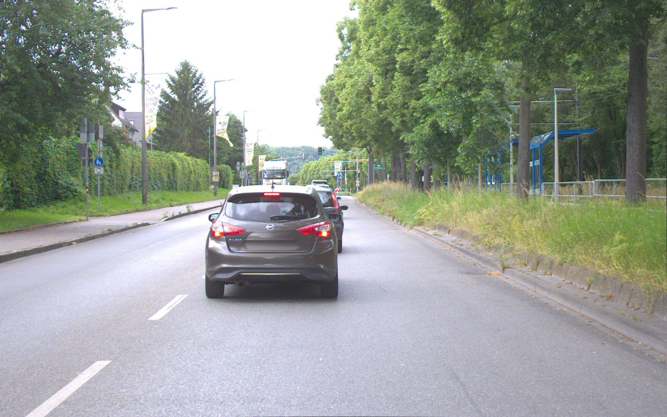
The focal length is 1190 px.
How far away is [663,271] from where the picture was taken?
1314 centimetres

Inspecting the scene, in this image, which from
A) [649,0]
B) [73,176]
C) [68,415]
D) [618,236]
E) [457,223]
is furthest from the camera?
[73,176]

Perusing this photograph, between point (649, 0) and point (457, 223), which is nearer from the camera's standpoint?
point (649, 0)

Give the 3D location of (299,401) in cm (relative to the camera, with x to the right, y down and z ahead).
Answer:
(-23, 141, 856)

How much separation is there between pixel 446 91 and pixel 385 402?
39.9 meters

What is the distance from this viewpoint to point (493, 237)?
25142 mm

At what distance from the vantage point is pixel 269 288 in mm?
15850

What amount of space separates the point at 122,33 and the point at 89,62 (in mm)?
2785

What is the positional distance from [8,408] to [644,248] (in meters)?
8.55

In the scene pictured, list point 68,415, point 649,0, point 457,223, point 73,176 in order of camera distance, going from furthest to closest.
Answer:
point 73,176 > point 457,223 > point 649,0 > point 68,415

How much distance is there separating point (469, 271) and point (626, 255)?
7.32m

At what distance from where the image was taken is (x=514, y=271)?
66.9ft

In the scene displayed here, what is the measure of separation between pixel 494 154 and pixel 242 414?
31.4 m

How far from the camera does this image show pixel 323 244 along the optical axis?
1509cm

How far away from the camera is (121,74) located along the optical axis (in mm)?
40301

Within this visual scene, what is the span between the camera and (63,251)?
1153 inches

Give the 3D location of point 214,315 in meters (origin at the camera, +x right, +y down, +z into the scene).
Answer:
(-1.39, 1.32, 14.19)

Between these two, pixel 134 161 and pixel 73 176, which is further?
pixel 134 161

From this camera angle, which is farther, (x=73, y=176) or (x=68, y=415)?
(x=73, y=176)

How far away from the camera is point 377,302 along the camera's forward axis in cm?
1579

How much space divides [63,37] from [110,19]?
4593mm

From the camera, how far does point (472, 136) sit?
4738 cm

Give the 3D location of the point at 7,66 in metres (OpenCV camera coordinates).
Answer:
(-9.88, -4.17, 36.27)
